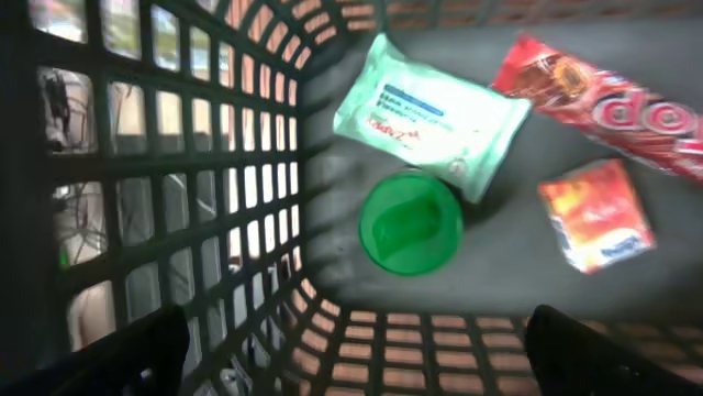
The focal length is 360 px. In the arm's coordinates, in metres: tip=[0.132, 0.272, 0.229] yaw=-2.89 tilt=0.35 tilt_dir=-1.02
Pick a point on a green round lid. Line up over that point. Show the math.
Green round lid: at (411, 223)
Spot straight below the gripper: (374, 227)
Error right in the picture ≈ 0.023 m
Error up in the picture ≈ 0.003 m
Picture right, in the arm's axes = (cos(yaw), sin(yaw)) = (cos(-2.89), sin(-2.89)) = (-0.969, -0.249)
Picture up, in the arm's axes = (-sin(yaw), cos(yaw)) = (0.249, -0.969)
Move = error right * picture right + error up * picture up = 0.023 * (-0.969, -0.249) + 0.003 * (0.249, -0.969) = (-0.022, -0.009) m
New position = tip + move = (0.132, 0.272) + (-0.022, -0.009) = (0.110, 0.263) m
Length of the move = sqrt((-0.022)^2 + (-0.009)^2) = 0.024 m
Lined up already (within 0.02 m)? 0.024 >= 0.02, so no
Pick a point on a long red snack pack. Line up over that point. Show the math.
Long red snack pack: at (605, 99)
Spot straight below the gripper: (374, 227)
Error right in the picture ≈ 0.165 m
Error up in the picture ≈ 0.089 m
Picture right, in the arm's axes = (cos(yaw), sin(yaw)) = (cos(-2.89), sin(-2.89)) = (-0.969, -0.249)
Picture up, in the arm's axes = (-sin(yaw), cos(yaw)) = (0.249, -0.969)
Move = error right * picture right + error up * picture up = 0.165 * (-0.969, -0.249) + 0.089 * (0.249, -0.969) = (-0.138, -0.127) m
New position = tip + move = (0.132, 0.272) + (-0.138, -0.127) = (-0.006, 0.145) m
Length of the move = sqrt((-0.138)^2 + (-0.127)^2) = 0.188 m
Lined up already (within 0.02 m)? 0.188 >= 0.02, so no
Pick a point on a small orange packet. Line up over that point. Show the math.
Small orange packet: at (598, 212)
Spot straight below the gripper: (374, 227)
Error right in the picture ≈ 0.161 m
Error up in the picture ≈ 0.006 m
Picture right, in the arm's axes = (cos(yaw), sin(yaw)) = (cos(-2.89), sin(-2.89)) = (-0.969, -0.249)
Picture up, in the arm's axes = (-sin(yaw), cos(yaw)) = (0.249, -0.969)
Move = error right * picture right + error up * picture up = 0.161 * (-0.969, -0.249) + 0.006 * (0.249, -0.969) = (-0.155, -0.046) m
New position = tip + move = (0.132, 0.272) + (-0.155, -0.046) = (-0.023, 0.226) m
Length of the move = sqrt((-0.155)^2 + (-0.046)^2) = 0.162 m
Lined up already (within 0.02 m)? 0.162 >= 0.02, so no
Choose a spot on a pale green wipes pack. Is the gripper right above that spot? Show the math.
Pale green wipes pack: at (428, 111)
Spot straight below the gripper: (374, 227)
Error right in the picture ≈ 0.037 m
Error up in the picture ≈ 0.078 m
Picture right, in the arm's axes = (cos(yaw), sin(yaw)) = (cos(-2.89), sin(-2.89)) = (-0.969, -0.249)
Picture up, in the arm's axes = (-sin(yaw), cos(yaw)) = (0.249, -0.969)
Move = error right * picture right + error up * picture up = 0.037 * (-0.969, -0.249) + 0.078 * (0.249, -0.969) = (-0.016, -0.085) m
New position = tip + move = (0.132, 0.272) + (-0.016, -0.085) = (0.116, 0.187) m
Length of the move = sqrt((-0.016)^2 + (-0.085)^2) = 0.086 m
Lined up (within 0.02 m)? 0.086 >= 0.02, so no
